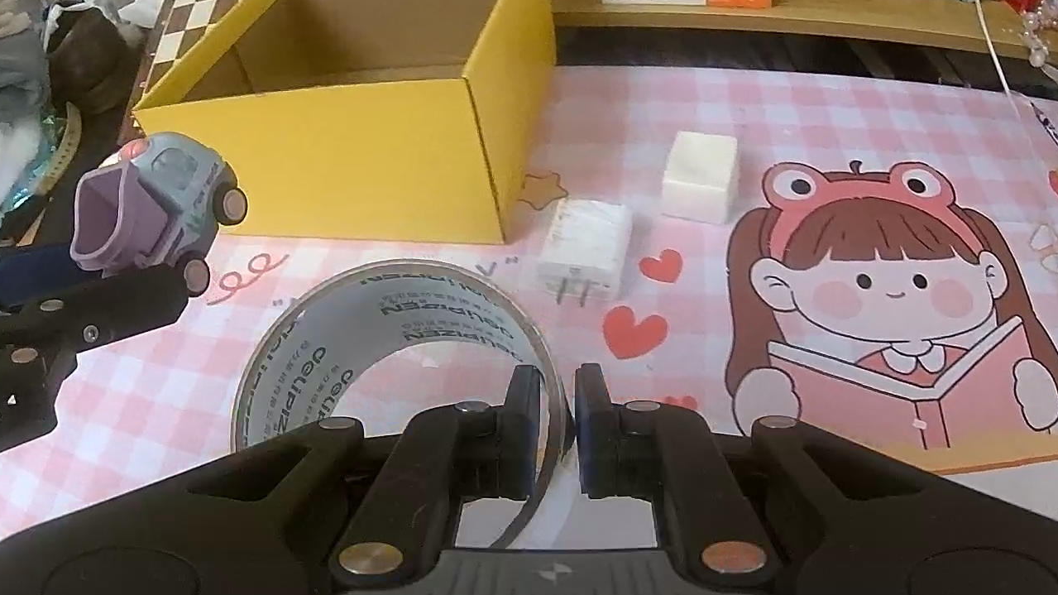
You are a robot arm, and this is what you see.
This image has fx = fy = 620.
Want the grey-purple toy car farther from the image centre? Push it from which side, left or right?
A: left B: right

B

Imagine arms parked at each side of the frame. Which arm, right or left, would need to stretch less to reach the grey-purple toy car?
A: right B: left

B

